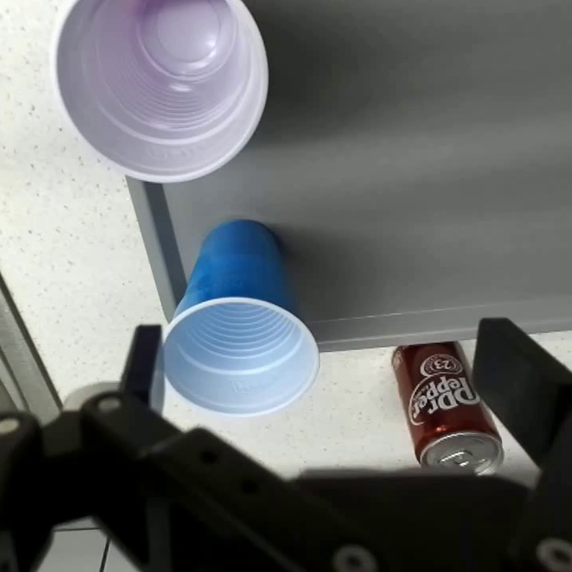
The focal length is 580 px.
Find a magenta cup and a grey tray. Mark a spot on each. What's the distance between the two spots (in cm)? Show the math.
Magenta cup: pixel (160, 66), depth ≈ 35.8 cm
Grey tray: pixel (471, 171), depth ≈ 38.0 cm
Difference in the image plane ≈ 20.9 cm
Depth difference = 38.0 − 35.8 = 2.2 cm
Total distance = √(difference in the image plane² + depth difference²) = √(20.9² + 2.2²) = 21.0 cm
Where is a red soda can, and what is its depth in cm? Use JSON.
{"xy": [454, 431], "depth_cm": 38.5}
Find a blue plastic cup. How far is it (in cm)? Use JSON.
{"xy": [238, 346], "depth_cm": 35.3}
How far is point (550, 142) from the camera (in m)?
0.365
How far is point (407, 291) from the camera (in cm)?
43.6
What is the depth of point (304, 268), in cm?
43.2
